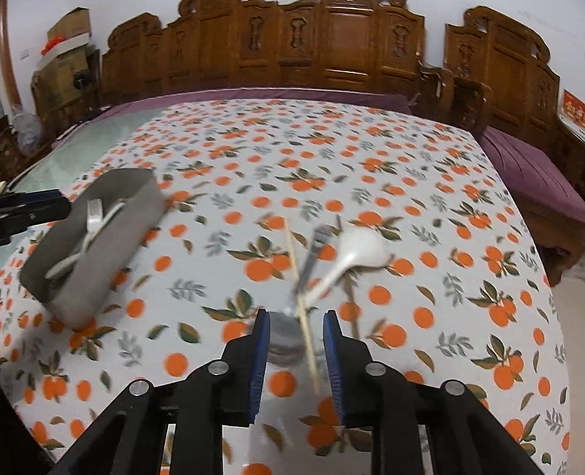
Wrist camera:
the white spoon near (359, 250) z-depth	23.7 cm.
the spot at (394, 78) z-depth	99.0 cm.
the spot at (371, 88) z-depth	104.7 cm.
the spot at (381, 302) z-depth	21.7 cm.
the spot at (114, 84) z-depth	134.3 cm.
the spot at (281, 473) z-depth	12.3 cm.
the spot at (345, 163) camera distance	37.9 cm.
